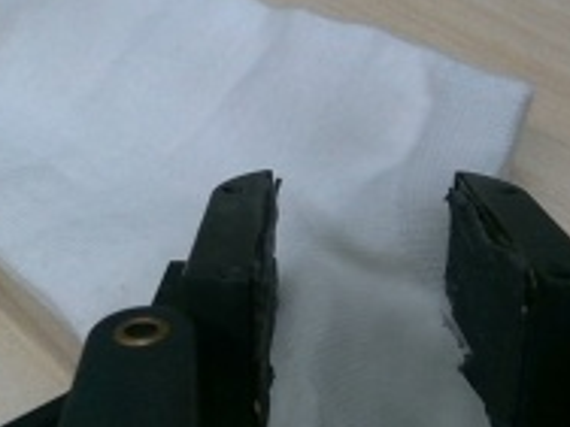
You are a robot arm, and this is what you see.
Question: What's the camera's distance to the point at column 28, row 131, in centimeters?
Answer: Estimated at 14.4 cm.

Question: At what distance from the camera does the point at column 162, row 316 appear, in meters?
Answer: The depth is 0.070 m.

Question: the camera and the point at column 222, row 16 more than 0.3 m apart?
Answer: no

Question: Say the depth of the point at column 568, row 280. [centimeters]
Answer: Its depth is about 6.9 cm.

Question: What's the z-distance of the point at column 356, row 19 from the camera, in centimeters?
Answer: Maybe 15.3 cm.

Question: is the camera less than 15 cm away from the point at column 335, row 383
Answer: yes

